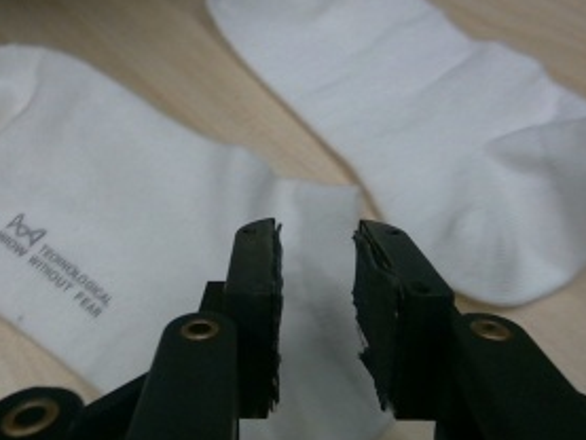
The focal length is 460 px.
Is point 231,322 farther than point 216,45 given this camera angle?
No

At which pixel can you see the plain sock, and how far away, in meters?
[443,134], 0.166 meters

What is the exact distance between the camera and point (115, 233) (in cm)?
14.1

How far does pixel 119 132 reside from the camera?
161 millimetres

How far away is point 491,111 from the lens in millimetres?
172

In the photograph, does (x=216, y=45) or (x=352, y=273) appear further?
(x=216, y=45)

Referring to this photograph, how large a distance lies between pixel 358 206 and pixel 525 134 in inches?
2.74

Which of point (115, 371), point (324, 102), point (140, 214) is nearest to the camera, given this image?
point (115, 371)

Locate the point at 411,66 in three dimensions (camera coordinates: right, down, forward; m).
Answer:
(0.046, -0.060, 0.182)

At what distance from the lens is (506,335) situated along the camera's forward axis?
6.9 centimetres

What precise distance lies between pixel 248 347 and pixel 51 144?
123mm

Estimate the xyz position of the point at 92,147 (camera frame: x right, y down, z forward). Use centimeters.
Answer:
(-7.0, -2.5, 15.7)

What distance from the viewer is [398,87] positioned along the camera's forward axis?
0.177m

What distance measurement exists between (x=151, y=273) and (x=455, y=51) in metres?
0.146

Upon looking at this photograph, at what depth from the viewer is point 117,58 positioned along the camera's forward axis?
17.9 cm

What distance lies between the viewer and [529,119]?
0.561 feet

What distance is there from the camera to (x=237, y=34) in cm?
18.8

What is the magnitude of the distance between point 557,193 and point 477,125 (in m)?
0.036
